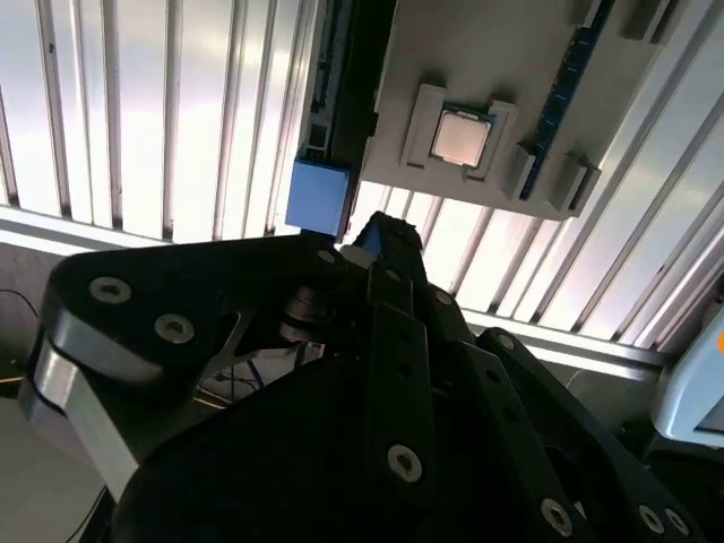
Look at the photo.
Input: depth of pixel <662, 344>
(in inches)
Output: Roughly 16.0 inches
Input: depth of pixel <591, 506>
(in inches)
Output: Roughly 3.4 inches
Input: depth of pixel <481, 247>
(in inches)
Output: Roughly 14.2 inches
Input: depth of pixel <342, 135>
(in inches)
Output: Roughly 6.3 inches
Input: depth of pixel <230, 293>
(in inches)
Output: Roughly 3.5 inches
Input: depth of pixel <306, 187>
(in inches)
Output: Roughly 6.6 inches
